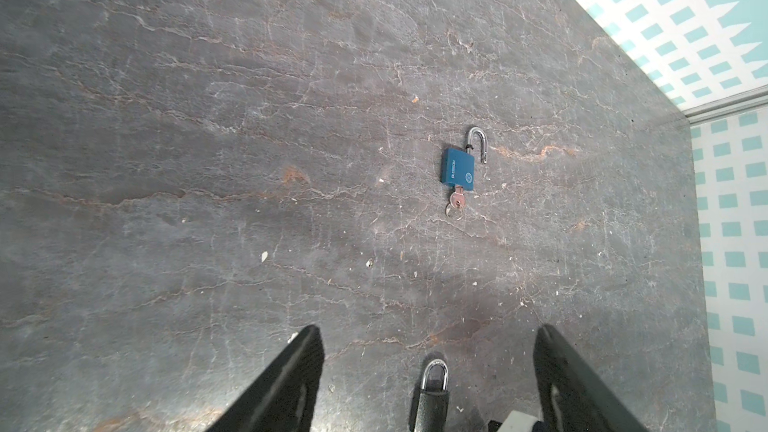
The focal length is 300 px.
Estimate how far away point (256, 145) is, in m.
0.225
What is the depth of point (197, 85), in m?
0.212
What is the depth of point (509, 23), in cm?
41.7
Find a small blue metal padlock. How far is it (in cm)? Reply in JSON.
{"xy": [458, 161], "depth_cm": 30.8}
